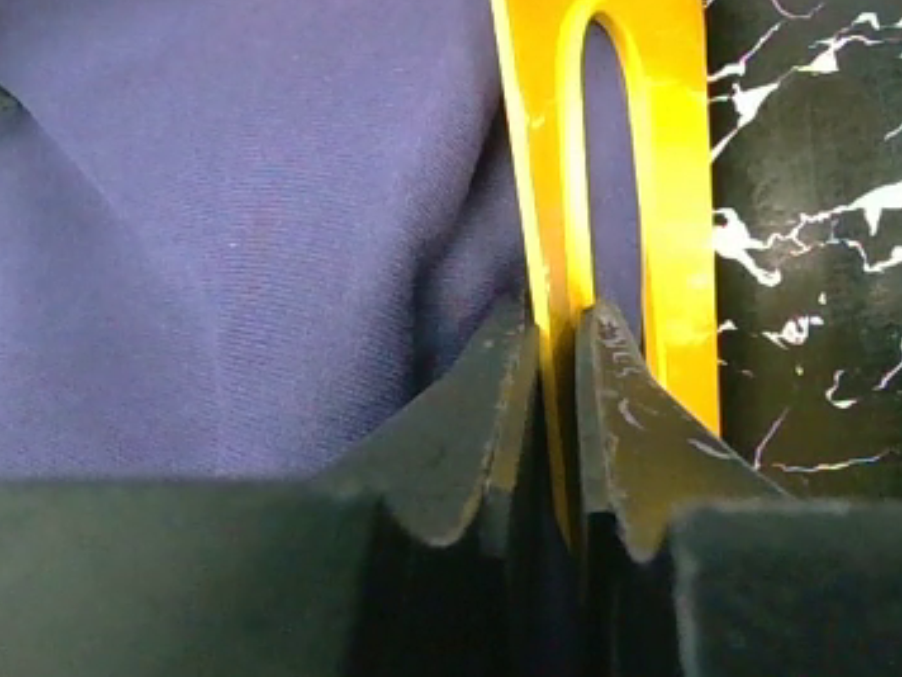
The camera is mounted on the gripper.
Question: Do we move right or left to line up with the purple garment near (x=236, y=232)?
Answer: left

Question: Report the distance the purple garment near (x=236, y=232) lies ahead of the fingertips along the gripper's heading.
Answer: 2.7 cm

